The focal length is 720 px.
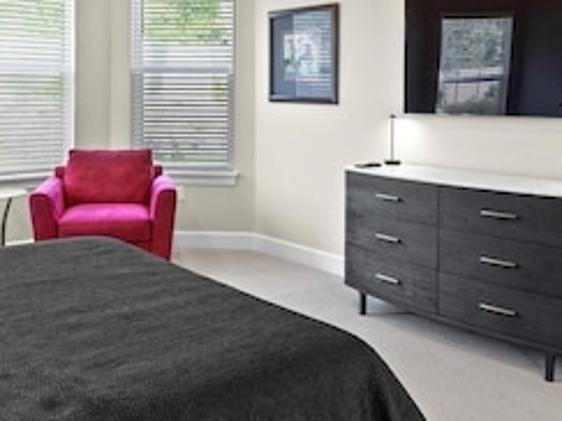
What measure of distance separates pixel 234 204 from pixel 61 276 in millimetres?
3330

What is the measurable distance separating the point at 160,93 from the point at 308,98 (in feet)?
4.42

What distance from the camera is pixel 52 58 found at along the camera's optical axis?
5.68 m

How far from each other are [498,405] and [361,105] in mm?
2367

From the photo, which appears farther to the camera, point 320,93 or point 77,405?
point 320,93

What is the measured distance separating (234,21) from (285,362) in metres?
4.32

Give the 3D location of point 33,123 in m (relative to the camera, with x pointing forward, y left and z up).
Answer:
(5.67, 1.92, 0.70)

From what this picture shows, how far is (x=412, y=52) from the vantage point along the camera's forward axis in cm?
438

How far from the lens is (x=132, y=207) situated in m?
5.00

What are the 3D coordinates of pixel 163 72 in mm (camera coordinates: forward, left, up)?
(5853, 962, 1142)

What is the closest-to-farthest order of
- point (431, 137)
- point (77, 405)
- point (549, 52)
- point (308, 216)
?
point (77, 405)
point (549, 52)
point (431, 137)
point (308, 216)

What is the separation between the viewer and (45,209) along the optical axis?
15.5ft

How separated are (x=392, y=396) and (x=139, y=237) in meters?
2.96

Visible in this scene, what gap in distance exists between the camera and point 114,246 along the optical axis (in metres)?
3.12

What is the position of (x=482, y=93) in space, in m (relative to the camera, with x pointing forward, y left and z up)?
(3.97, -1.14, 0.67)

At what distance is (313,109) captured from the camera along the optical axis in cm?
529

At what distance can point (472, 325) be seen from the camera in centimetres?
363

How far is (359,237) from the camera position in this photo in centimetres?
425

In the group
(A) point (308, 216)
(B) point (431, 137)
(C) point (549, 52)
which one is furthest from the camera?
(A) point (308, 216)

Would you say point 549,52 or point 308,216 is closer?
point 549,52

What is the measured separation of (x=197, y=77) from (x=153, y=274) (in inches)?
135

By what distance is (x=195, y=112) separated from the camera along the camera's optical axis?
5869mm

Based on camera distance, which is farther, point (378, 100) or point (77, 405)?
point (378, 100)
